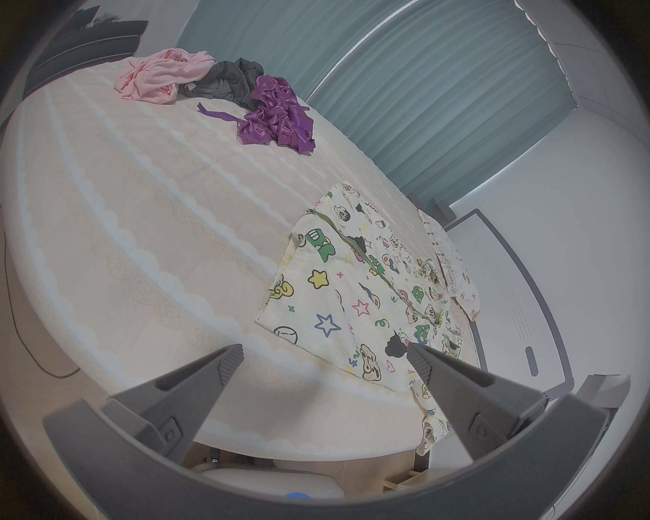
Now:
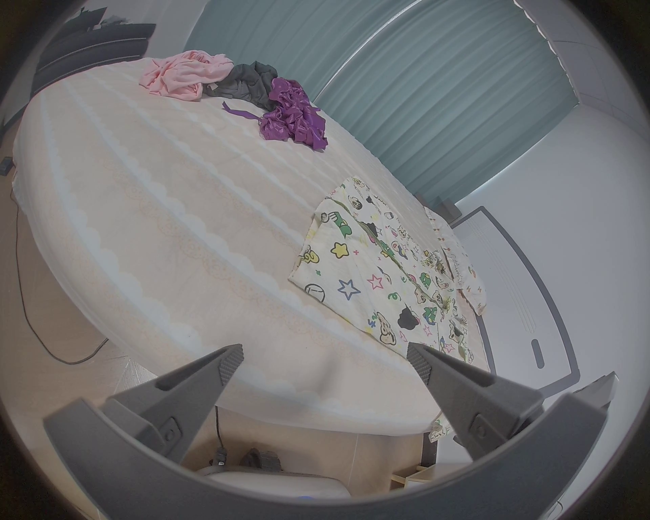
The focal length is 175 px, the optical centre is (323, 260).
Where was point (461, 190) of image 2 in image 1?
[456, 192]
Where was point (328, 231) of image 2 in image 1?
[305, 256]
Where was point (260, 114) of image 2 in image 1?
[241, 115]
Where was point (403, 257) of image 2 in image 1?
[394, 271]
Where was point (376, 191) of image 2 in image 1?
[367, 197]
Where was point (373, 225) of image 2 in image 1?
[361, 239]
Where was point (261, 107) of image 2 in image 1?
[244, 106]
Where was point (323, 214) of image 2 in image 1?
[300, 236]
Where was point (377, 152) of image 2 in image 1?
[371, 153]
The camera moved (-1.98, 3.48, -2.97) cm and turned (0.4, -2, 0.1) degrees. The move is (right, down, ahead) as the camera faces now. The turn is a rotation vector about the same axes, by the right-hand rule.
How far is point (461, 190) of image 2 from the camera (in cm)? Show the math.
Match in image 1: (456, 192)
Lens distortion: too large to triangulate
Depth by eye ≈ 142.6 cm
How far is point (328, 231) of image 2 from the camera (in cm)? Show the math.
Match in image 1: (305, 256)
Lens distortion: small
Corrected for the turn = (305, 256) rotated by (-0.4, 2, -0.1) degrees = (311, 257)
Parallax in y = 257 − 231 = 26 px
Pixels from centre = 257 − 260 = -3 px
Depth = (focal length × move down − pixels from centre × move ahead) / parallax = (175 × 3.48 − (-3) × (-2.97)) / 26 = (609 − 8.91) / 26 = 600.09 / 26 = 23.1 cm
